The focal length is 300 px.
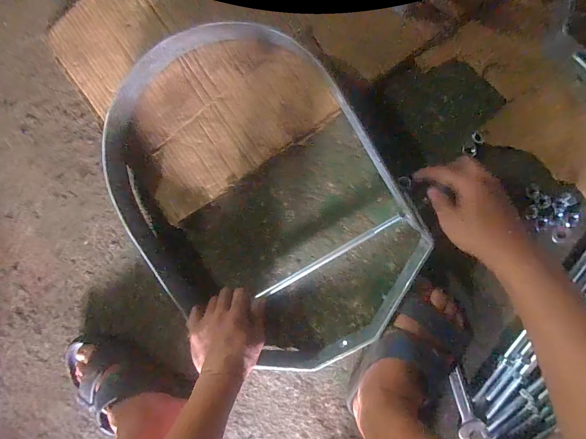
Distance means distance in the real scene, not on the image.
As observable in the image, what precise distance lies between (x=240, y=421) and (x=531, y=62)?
0.711 metres

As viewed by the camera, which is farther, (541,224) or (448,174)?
(541,224)

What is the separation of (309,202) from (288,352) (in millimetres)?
250

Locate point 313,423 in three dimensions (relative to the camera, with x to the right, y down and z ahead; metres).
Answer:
(0.034, 0.346, 0.501)

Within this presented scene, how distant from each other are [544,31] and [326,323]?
512 mm

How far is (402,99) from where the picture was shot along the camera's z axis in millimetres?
423

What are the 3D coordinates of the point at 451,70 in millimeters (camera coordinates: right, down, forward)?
(222, -209, 414)

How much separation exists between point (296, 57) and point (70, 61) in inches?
13.77

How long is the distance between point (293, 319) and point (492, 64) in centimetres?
47.6

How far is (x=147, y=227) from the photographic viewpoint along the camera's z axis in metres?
0.488

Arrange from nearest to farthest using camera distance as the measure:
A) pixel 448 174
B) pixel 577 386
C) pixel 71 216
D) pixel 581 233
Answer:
pixel 577 386 → pixel 448 174 → pixel 581 233 → pixel 71 216

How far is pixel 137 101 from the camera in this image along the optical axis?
1.498ft

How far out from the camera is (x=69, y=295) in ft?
1.761

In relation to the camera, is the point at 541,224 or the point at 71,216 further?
the point at 71,216

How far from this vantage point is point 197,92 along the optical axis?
0.450 meters

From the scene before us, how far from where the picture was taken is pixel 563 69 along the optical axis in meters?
0.395

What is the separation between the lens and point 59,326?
54.3cm

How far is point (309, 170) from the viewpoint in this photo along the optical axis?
45.2cm

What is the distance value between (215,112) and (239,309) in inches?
11.84

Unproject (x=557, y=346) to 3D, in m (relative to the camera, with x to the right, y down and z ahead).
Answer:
(0.241, 0.116, 0.270)

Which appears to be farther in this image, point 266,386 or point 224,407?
point 266,386

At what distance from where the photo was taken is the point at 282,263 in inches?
18.61

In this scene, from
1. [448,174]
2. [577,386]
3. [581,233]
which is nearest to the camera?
[577,386]
